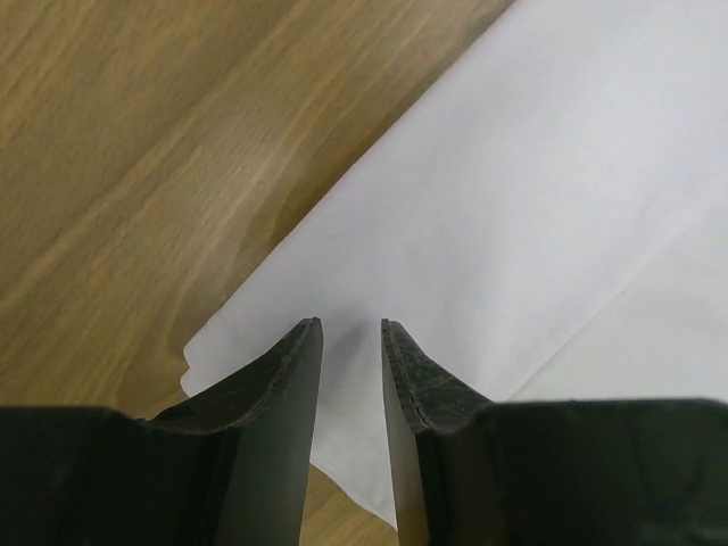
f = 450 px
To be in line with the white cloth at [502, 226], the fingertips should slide fifty-five millimetres to the right.
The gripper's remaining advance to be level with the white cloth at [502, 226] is thirty-six millimetres.
